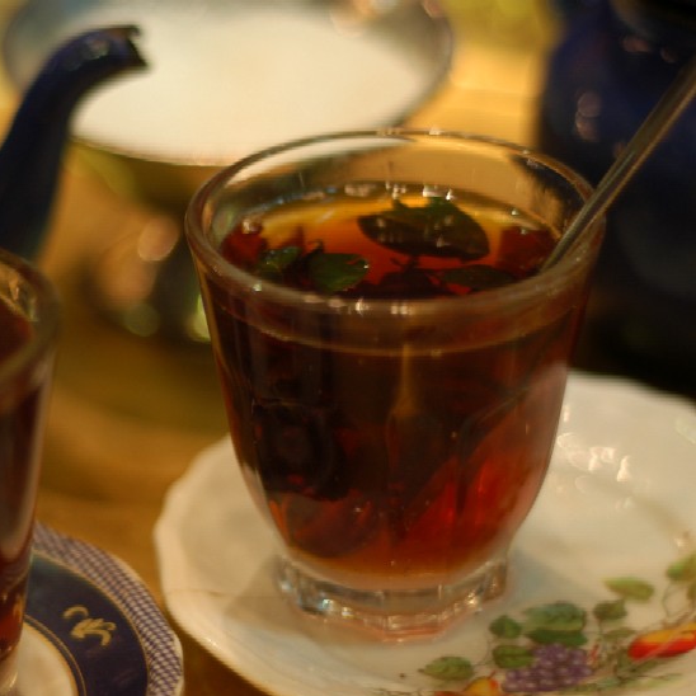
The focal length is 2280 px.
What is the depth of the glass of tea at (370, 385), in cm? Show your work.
Edge pixels: (393, 132), (393, 638)
Physical size ≈ 9.1 cm
Size in the image = 638 − 132 = 506 px
Distance from the camera = focal length × physical size / size in the image = 2280 × 9.1 / 506 = 41.0 cm
